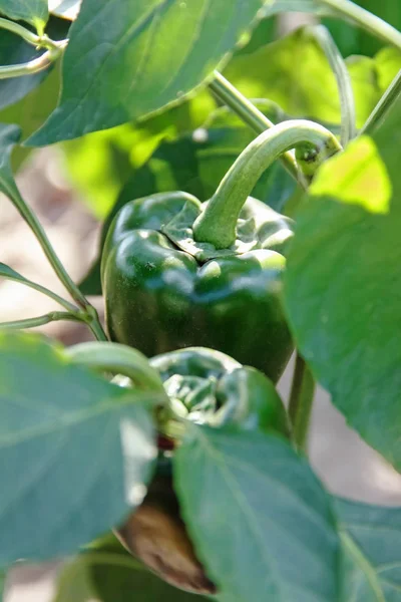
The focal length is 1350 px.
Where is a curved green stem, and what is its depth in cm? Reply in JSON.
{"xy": [254, 169], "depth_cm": 54.2}
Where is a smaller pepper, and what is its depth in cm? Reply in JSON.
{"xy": [220, 391], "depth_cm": 46.6}
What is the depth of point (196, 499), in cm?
37.8
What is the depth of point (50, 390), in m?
0.377
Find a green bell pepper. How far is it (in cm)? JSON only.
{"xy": [208, 263], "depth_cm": 57.3}
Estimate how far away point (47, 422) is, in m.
0.372
